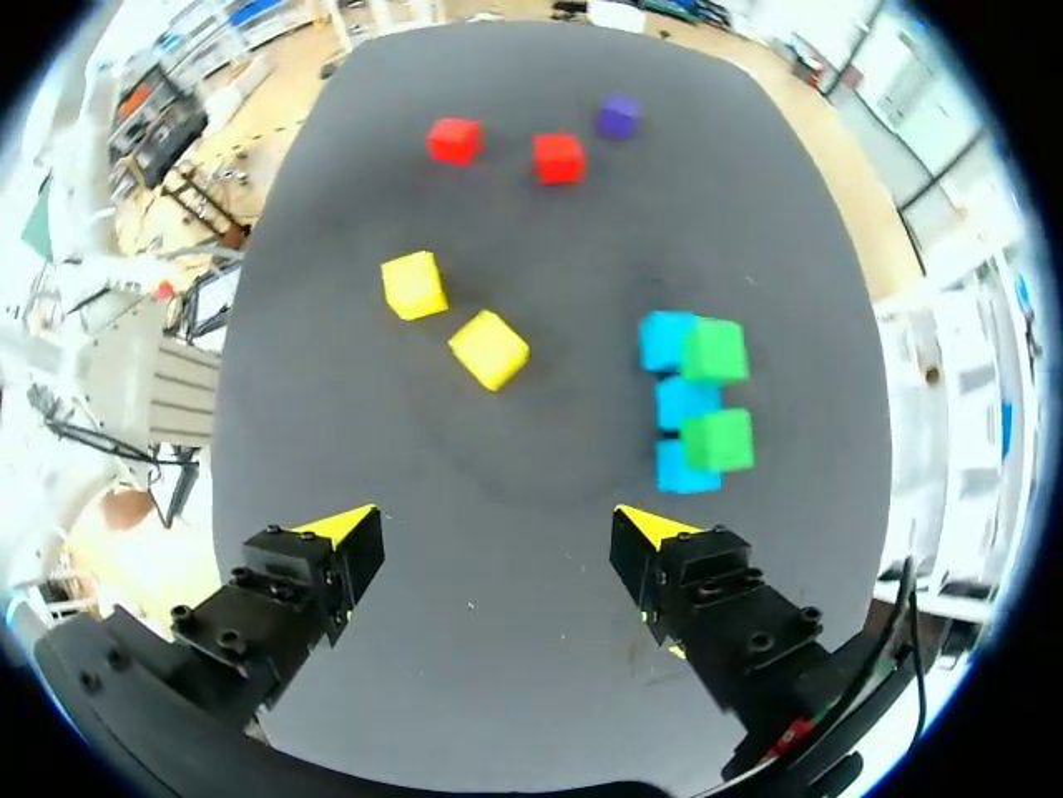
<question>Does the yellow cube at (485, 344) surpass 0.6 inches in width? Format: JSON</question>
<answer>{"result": true}</answer>
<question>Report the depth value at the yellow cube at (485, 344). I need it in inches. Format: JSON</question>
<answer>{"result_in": 7.6}</answer>
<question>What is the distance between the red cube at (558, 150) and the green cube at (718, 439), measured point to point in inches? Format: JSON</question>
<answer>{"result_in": 8.9}</answer>
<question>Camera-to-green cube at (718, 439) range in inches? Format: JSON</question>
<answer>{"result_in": 6.0}</answer>
